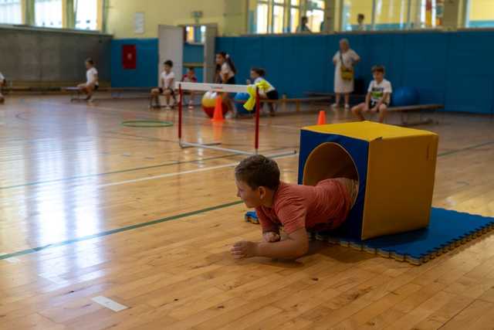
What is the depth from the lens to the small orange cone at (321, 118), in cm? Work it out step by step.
Edges: (322, 110), (321, 124)
True span across the view ≈ 24.2 cm
Span in the image = √((322 - 321)² + (124 - 110)²) = 14 px
Focal length ≈ 560 px
Depth = focal length · true span / span in the image = 560 · 24.2 / 14 = 968.0 cm
